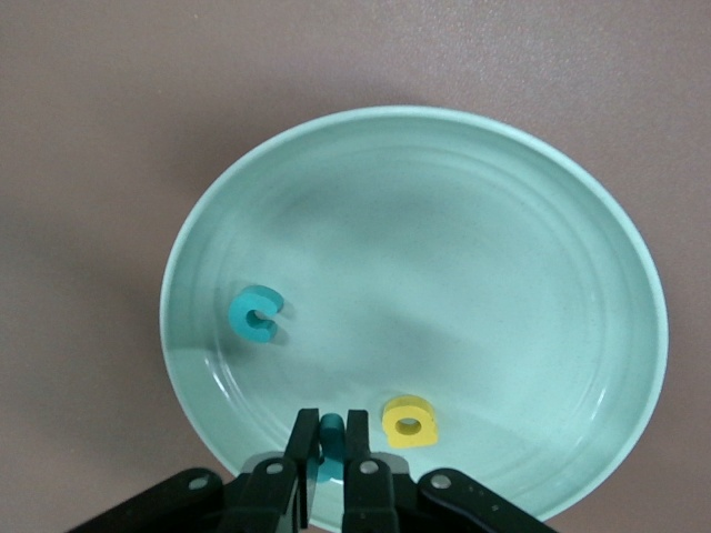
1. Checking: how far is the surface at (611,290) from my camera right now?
It's roughly 0.163 m from the lens.
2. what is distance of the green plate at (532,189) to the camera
0.158 m.
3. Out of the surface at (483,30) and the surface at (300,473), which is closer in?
Closer: the surface at (300,473)
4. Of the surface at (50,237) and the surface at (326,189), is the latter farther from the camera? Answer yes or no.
no
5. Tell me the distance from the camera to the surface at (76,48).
It's about 0.169 m away.
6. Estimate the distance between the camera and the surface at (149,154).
Its depth is about 0.181 m.
